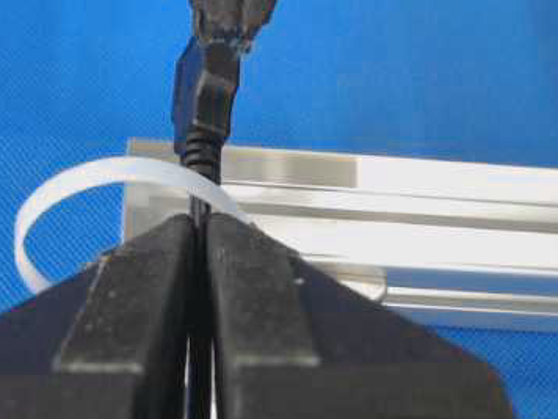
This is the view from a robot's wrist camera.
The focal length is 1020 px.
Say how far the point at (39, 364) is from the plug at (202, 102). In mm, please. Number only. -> 63
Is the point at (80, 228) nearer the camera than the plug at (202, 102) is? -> no
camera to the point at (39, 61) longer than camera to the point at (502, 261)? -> yes
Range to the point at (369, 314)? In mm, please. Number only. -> 112
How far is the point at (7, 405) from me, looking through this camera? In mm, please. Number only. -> 87
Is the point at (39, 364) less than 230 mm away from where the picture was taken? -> yes
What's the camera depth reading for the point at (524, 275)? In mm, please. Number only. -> 227
